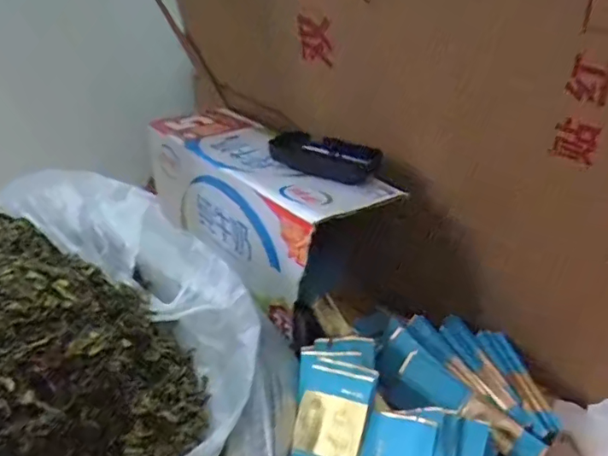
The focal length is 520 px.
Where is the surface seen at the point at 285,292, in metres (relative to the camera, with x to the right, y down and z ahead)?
(-0.018, 0.064, 0.512)

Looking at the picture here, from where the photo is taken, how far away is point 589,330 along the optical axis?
1.662 ft

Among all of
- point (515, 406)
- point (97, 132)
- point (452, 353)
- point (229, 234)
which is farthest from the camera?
point (97, 132)

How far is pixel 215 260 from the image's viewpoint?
1.315 ft

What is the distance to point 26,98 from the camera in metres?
0.91

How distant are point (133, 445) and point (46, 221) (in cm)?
18.2

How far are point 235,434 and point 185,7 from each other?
0.57m

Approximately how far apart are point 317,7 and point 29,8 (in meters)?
0.57

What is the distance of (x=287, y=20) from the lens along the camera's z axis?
546 mm

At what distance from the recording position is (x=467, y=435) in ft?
1.38

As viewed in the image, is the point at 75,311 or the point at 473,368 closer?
the point at 75,311

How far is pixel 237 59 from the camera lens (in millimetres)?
676

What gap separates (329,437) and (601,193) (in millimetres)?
280

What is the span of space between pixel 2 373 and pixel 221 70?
52.3 cm

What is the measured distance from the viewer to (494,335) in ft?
1.77

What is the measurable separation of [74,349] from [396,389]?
294mm

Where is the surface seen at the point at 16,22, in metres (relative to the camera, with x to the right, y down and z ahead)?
(-0.467, -0.334, 0.845)

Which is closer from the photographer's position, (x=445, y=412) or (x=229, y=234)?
(x=445, y=412)

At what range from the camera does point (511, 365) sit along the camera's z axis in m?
0.51

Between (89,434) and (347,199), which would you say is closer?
(89,434)

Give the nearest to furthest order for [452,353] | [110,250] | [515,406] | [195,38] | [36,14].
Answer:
[110,250]
[515,406]
[452,353]
[195,38]
[36,14]

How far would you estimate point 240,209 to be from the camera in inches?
20.90

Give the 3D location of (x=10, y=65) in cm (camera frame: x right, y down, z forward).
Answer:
(-49.5, -27.4, 87.6)
